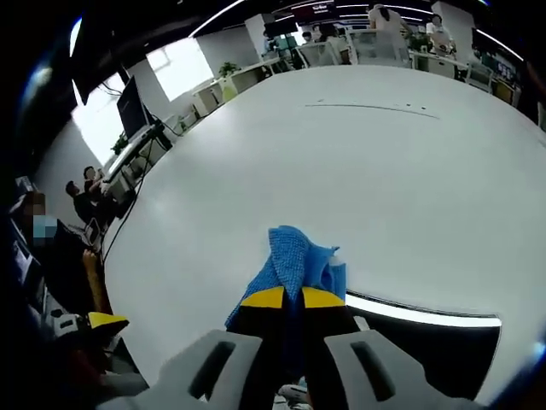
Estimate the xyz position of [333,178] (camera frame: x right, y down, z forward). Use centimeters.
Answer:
(6.1, -3.4, 20.4)

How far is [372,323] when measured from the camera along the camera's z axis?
9.8cm

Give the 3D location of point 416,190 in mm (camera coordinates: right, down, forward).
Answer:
(148, -18, 156)

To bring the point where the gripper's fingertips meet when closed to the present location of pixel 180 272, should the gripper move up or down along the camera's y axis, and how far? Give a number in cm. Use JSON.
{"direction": "down", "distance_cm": 2.4}

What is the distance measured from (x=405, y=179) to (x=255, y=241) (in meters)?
0.183

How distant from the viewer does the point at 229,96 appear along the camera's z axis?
3.038 meters

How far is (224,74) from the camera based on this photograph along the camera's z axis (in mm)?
3152

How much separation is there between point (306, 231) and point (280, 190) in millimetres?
69

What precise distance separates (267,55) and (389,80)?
12.567 feet

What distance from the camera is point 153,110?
9.781 ft

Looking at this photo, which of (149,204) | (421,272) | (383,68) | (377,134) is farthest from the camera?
(383,68)

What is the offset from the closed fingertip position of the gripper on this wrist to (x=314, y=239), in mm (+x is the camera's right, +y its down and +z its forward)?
(19, -26, 36)

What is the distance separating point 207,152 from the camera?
1.224ft

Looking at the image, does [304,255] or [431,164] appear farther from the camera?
[431,164]

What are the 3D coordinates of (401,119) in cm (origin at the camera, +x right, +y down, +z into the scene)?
(22.1, -16.4, 24.9)

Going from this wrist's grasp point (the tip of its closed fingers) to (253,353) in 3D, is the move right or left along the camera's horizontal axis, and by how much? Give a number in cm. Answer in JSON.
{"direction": "left", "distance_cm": 2.2}

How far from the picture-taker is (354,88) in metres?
0.398

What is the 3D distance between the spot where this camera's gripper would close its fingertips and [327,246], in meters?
0.045

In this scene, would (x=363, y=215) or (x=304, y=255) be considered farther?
(x=363, y=215)

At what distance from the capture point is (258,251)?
0.570ft

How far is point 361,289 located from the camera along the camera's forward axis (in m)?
0.120

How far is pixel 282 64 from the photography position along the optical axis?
283.4 centimetres

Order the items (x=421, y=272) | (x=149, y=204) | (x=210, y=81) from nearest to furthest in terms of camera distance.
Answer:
(x=421, y=272), (x=149, y=204), (x=210, y=81)

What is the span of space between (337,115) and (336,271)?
11.80 inches

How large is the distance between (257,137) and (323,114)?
14.2 cm

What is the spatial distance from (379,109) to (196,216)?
38.8 centimetres
